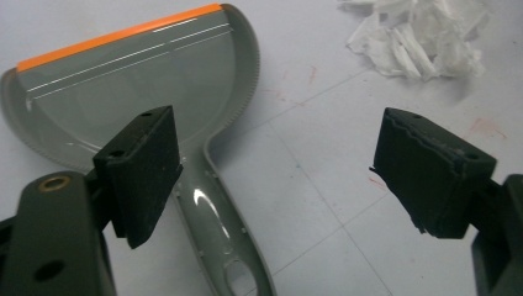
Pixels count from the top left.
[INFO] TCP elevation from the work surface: 0.080 m.
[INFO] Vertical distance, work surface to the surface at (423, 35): 0.019 m.
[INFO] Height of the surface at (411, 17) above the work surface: 0.020 m.
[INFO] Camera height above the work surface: 0.176 m.
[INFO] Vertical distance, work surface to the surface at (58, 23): 0.000 m.
